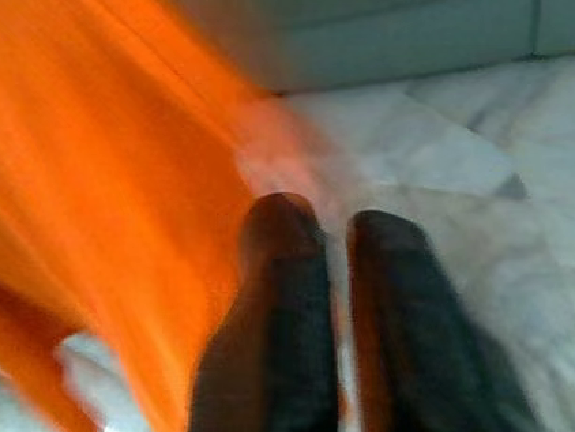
Prompt: Tell me the distance from the camera to point (574, 209). Measure in inches. A rough figure will do.
Response: 34

Prompt: Tell me the distance from the camera to point (530, 117). Measure in inches. A rough figure will do.
Response: 38

Prompt: Tell me the distance from the camera to point (473, 124). Measure in inches. A rough figure will do.
Response: 39

Prompt: Tell me the distance from the camera to point (557, 34). Measure in inches. A rough figure will do.
Response: 37

Prompt: Tell me the distance from the camera to point (513, 202). Measure in inches. A rough figure will do.
Response: 35

Prompt: Tell me the distance from the camera to point (545, 369). Measure in inches. A rough figure will do.
Response: 30

Prompt: I need to know: is point (432, 130) over 90 inches from the camera? Yes or no?
Response: no

Prompt: Tell me the distance between point (545, 369) and point (574, 209). Measure in inches. A rough figure will do.
Response: 10

